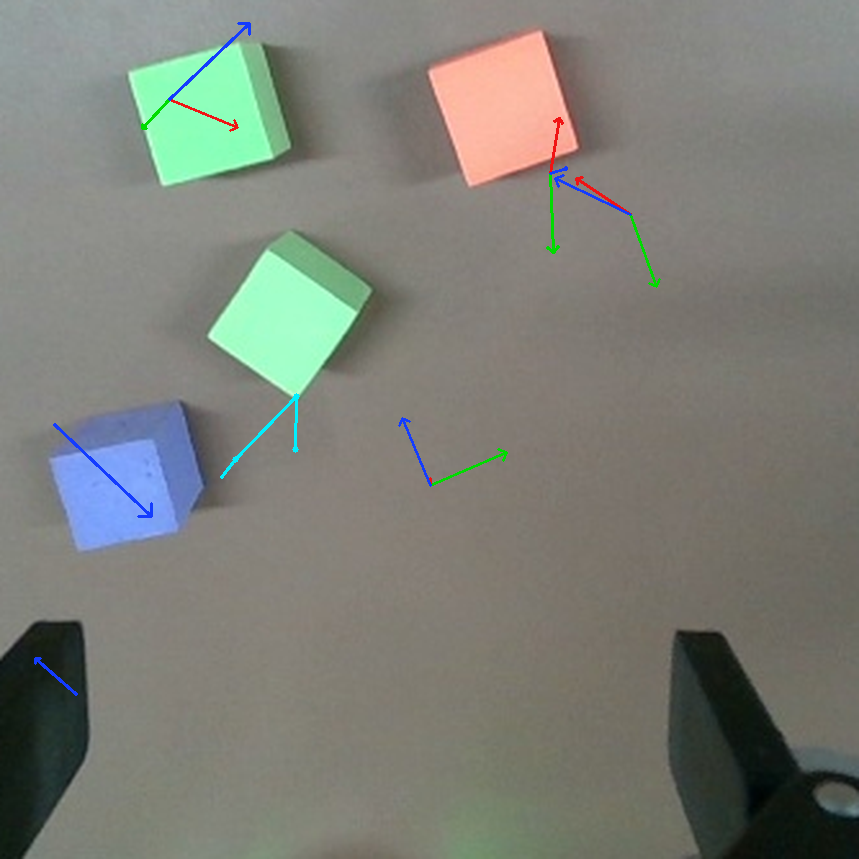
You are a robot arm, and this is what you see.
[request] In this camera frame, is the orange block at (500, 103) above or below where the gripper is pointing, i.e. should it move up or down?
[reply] Up
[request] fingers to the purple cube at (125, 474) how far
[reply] 43.5 cm
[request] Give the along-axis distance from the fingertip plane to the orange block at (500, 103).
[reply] 35.6 cm
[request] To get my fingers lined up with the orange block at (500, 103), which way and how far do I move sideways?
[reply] Right 3.9 cm
